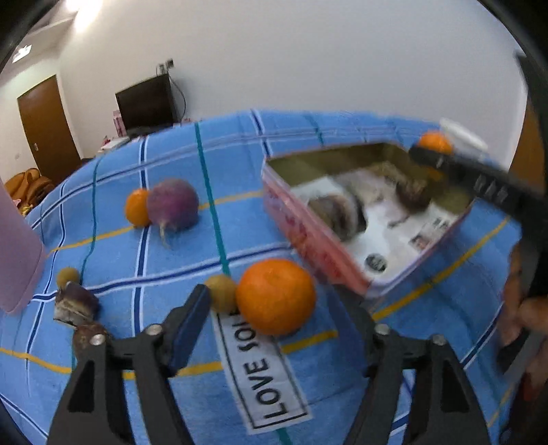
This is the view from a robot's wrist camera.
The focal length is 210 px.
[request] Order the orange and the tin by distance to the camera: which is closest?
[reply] orange
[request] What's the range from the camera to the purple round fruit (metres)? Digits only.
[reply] 0.166
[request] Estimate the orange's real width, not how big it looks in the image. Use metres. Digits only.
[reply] 0.044
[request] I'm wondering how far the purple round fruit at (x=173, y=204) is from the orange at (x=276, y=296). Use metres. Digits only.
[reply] 0.121
